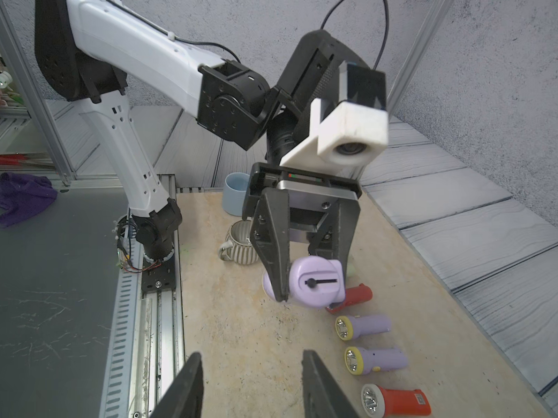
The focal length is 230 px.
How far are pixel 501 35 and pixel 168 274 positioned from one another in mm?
921

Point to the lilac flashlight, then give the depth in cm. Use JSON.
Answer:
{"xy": [331, 294], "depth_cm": 16.2}

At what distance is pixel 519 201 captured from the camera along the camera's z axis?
60.8 centimetres

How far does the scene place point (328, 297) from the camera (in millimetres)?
161

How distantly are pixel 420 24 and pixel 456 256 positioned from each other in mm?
616

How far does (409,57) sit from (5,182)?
44.81 inches

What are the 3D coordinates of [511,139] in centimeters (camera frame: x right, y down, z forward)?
(53.4, -14.9, 61.5)

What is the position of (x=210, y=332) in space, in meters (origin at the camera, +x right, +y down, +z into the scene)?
(-0.137, 0.229, 0.440)

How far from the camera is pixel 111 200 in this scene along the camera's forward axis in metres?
0.602

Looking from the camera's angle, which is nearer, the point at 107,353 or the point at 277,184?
the point at 277,184

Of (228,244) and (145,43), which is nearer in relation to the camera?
(145,43)

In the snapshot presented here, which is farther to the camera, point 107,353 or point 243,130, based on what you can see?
point 107,353

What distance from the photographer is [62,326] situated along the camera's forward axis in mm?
377

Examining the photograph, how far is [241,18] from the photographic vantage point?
0.591 meters

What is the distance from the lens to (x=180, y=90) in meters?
0.274

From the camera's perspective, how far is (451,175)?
0.738 m

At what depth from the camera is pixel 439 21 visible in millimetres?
705

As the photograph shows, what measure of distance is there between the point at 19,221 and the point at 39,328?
0.282 meters
